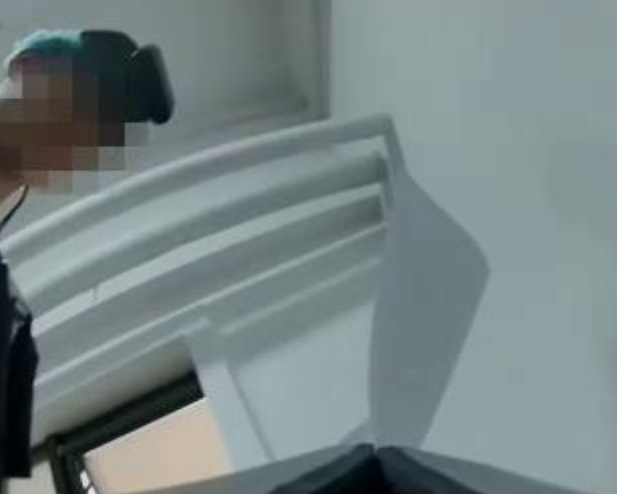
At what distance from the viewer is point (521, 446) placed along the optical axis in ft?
2.531

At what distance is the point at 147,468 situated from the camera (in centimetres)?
112.8

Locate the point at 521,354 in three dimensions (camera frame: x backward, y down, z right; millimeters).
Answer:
(-872, 369, 755)

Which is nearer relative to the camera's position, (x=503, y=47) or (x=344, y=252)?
(x=503, y=47)

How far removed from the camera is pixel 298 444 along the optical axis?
0.902 meters

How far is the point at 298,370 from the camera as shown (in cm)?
109.1

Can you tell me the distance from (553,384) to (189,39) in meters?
2.680

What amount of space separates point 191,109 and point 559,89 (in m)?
2.192

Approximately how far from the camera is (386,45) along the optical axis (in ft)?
3.520

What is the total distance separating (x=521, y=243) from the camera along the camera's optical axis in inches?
30.65

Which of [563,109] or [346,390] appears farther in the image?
[346,390]

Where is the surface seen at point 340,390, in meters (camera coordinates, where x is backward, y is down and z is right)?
(-1.018, 0.517, 0.105)

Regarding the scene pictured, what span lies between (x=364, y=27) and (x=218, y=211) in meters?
0.951

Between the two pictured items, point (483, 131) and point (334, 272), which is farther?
point (334, 272)

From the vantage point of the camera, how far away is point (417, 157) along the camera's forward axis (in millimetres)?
1143

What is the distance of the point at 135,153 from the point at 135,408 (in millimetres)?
1653

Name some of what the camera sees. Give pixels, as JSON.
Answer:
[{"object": "sheet", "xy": [415, 322]}]

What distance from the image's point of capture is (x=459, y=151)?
36.36 inches
